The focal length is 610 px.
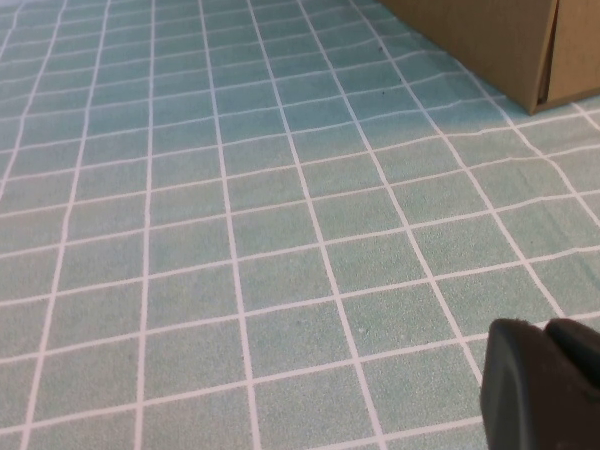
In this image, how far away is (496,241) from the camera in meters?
0.302

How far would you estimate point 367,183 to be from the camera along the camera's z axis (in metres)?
0.349

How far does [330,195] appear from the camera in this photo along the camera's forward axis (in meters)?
0.345

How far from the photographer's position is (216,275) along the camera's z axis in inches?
12.03

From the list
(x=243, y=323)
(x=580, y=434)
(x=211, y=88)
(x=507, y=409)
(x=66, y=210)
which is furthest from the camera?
(x=211, y=88)

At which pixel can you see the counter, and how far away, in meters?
(237, 240), 0.324 meters

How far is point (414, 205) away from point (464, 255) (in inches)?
1.78

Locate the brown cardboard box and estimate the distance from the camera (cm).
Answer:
[486,30], 40.7 cm

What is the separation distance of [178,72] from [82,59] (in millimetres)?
98

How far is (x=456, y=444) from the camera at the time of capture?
0.224 meters

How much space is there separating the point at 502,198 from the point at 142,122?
0.248 metres

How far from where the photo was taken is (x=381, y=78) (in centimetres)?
44.1

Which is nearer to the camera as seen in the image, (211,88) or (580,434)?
(580,434)

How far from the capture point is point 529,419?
84 millimetres

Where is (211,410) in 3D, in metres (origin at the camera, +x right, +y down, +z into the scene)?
(-0.036, 0.075, 0.246)

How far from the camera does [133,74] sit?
19.22 inches

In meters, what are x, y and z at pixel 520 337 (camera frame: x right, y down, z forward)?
(0.039, 0.020, 0.107)

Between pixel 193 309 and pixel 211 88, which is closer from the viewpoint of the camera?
pixel 193 309

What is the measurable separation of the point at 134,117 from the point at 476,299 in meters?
0.278
